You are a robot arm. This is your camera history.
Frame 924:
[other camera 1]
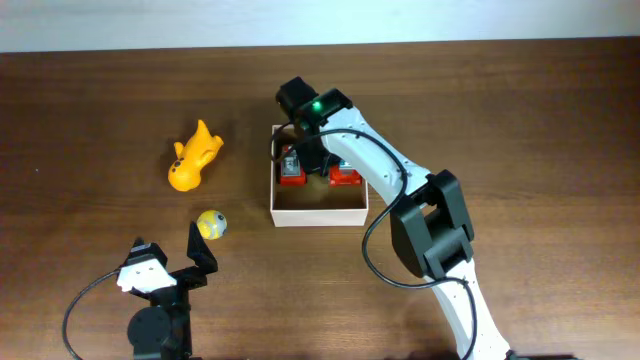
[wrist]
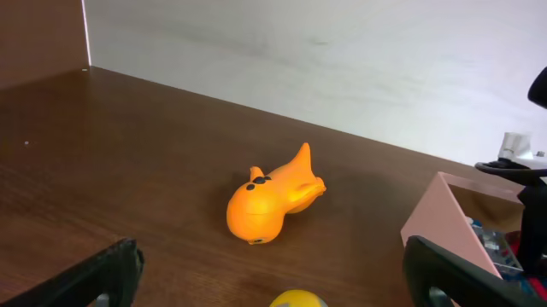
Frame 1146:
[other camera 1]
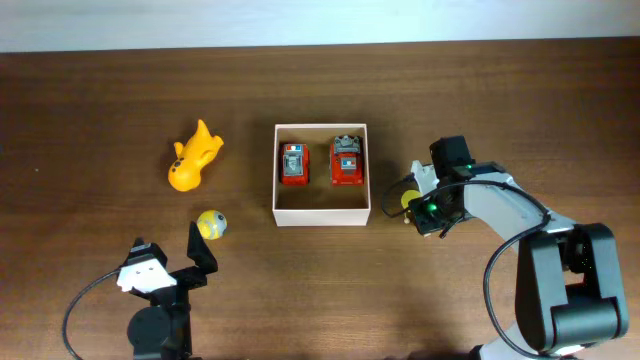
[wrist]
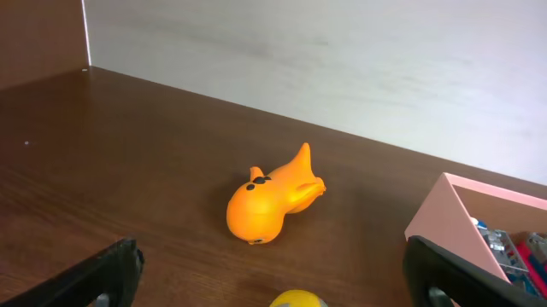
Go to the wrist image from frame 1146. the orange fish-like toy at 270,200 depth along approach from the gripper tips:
17 cm.
